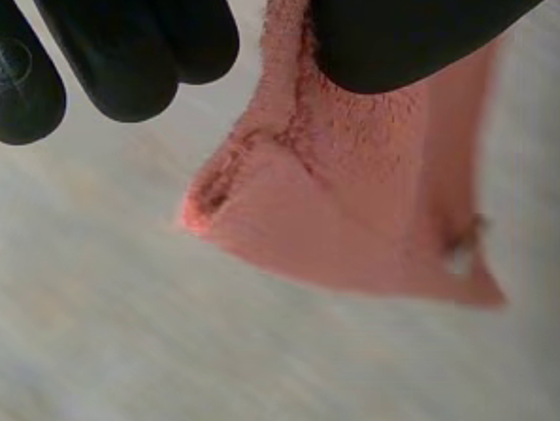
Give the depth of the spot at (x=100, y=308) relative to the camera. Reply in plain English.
That's 55.8 centimeters.
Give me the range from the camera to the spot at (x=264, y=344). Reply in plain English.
Depth: 55.6 centimeters.
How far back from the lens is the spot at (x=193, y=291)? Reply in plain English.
I'd estimate 55.7 centimeters.
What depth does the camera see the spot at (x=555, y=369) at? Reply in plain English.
Close to 55.1 centimeters.
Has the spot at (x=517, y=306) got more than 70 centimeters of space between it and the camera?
No
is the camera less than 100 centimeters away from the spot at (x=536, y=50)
Yes
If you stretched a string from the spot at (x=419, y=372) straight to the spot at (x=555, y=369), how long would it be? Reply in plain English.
Straight line: 9.4 centimeters.
